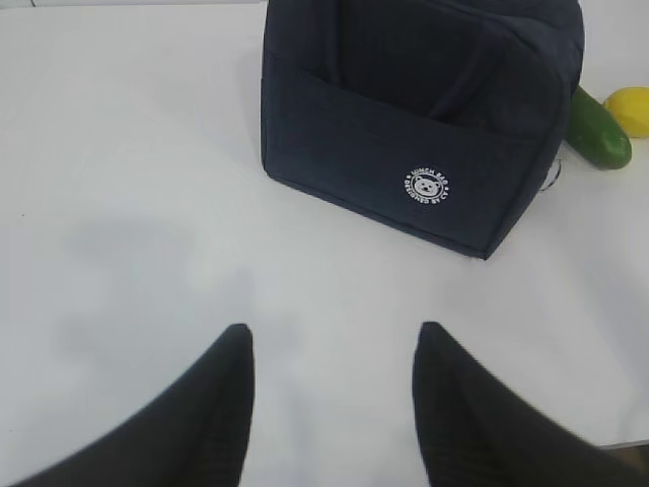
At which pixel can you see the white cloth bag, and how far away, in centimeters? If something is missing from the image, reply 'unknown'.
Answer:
unknown
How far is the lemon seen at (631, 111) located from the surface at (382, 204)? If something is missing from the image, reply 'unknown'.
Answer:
Roughly 30.3 centimeters
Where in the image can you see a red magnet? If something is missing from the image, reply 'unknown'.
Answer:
unknown
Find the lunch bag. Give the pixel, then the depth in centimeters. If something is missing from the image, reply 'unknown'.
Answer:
(426, 113), 34.2 centimeters
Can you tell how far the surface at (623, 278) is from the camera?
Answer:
Roughly 42.0 centimeters
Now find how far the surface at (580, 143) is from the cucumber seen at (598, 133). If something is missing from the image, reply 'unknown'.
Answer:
Roughly 1.9 centimeters
